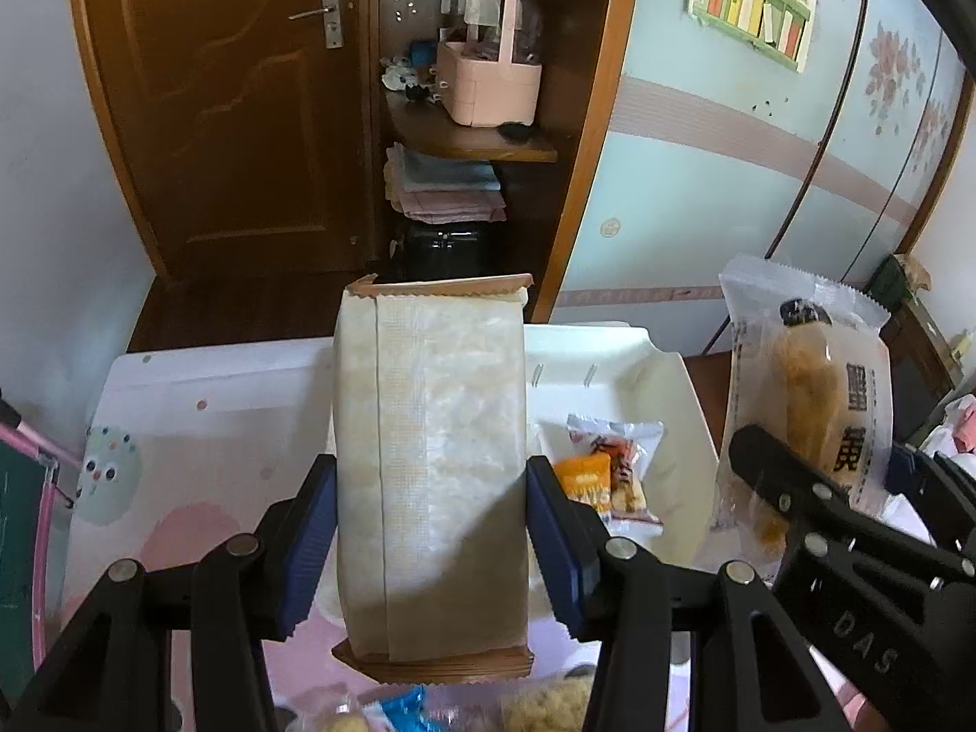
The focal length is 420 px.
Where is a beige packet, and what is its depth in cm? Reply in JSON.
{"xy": [430, 478], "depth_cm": 10.3}
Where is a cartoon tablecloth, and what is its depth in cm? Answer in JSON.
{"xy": [187, 438], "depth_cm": 38.0}
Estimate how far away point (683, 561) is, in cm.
29.3
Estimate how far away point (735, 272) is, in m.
0.109
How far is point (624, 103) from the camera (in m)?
0.589
